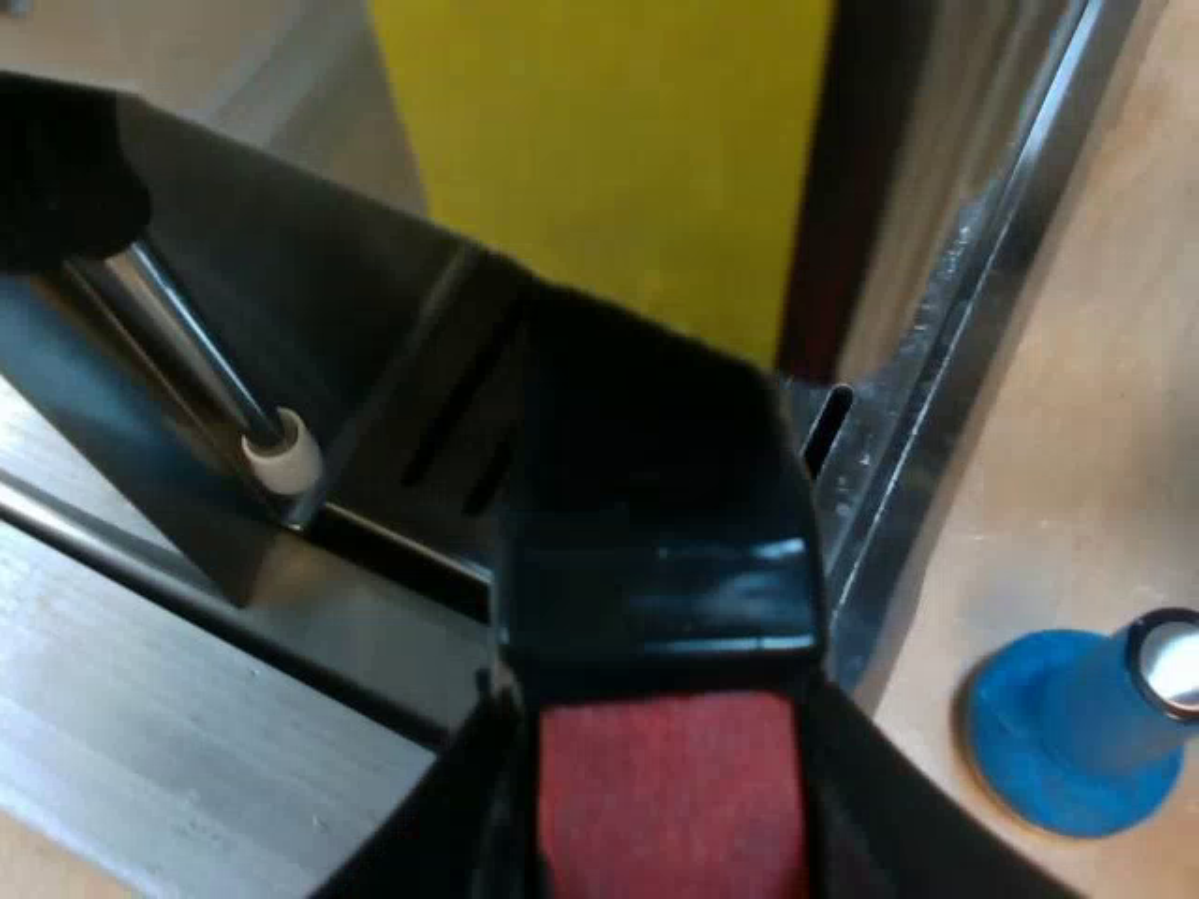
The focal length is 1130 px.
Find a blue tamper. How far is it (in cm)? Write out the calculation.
Location: (1078, 729)
Edges: (1078, 632), (1078, 838)
Span in the image = 838 - 632 = 206 px
Actual span ≈ 5.0 cm
Depth = focal length * actual span / span in the image = 1130 * 5.0 / 206 = 27.4 cm
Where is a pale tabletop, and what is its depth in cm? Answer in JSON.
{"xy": [1104, 375], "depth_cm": 33.3}
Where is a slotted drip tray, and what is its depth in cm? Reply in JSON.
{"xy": [384, 450], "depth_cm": 26.0}
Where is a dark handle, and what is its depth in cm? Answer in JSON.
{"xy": [656, 545], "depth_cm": 9.4}
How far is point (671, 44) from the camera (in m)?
0.056
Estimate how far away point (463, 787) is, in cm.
8.6
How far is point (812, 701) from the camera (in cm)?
9.7
